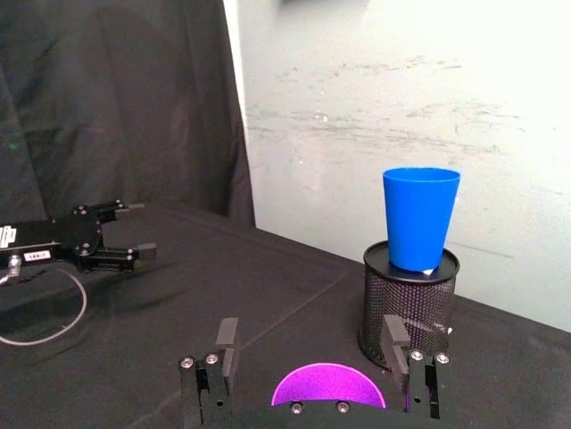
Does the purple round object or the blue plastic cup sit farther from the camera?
the blue plastic cup

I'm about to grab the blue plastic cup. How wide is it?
roughly 2 inches

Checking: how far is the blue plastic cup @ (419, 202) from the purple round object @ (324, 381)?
roughly 6 inches

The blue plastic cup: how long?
roughly 4 inches

